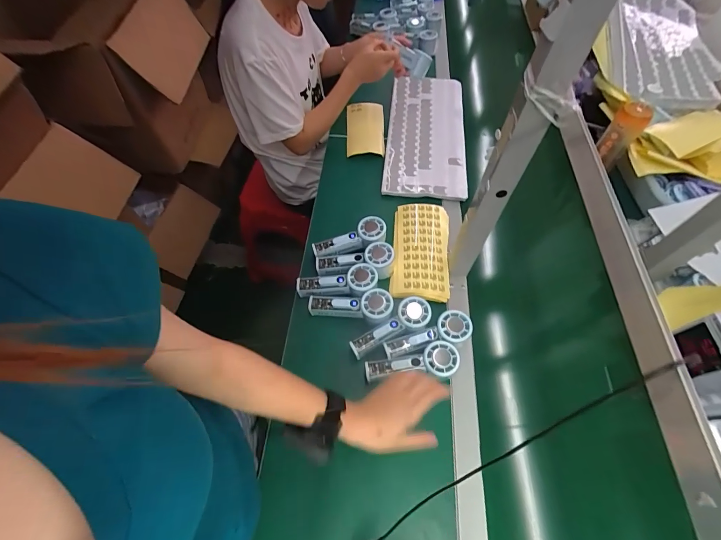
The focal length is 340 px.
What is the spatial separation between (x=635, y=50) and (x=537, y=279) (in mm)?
1125

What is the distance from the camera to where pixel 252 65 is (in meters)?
0.696

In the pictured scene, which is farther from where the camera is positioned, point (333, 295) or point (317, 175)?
point (317, 175)

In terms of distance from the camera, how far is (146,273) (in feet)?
0.782

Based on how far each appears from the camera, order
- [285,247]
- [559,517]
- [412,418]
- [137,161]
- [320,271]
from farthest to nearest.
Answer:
[285,247] → [137,161] → [559,517] → [320,271] → [412,418]

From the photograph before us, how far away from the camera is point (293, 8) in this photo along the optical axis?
0.750m

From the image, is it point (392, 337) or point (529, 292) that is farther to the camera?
point (529, 292)

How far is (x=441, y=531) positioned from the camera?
487mm

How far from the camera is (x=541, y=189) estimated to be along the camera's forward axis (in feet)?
5.261

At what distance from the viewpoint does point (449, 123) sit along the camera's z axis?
36.86 inches

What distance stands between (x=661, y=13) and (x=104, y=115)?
158.7 centimetres

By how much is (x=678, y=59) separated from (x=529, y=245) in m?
1.010

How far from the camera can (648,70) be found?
82.5cm

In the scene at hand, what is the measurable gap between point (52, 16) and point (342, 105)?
834mm

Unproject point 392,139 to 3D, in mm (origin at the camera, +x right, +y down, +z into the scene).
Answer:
(85, -342, 899)

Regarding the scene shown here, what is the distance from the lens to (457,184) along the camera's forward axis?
812 millimetres

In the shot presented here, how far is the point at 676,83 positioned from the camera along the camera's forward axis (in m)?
0.796

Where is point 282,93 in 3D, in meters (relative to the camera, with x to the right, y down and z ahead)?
(-0.174, -0.393, 0.761)

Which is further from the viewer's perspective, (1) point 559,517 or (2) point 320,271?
(1) point 559,517

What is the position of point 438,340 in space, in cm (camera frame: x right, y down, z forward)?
(13.1, 11.9, 57.5)

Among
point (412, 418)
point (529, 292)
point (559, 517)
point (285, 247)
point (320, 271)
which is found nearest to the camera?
point (412, 418)

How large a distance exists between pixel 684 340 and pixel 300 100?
89.1 cm

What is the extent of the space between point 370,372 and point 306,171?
0.651 metres
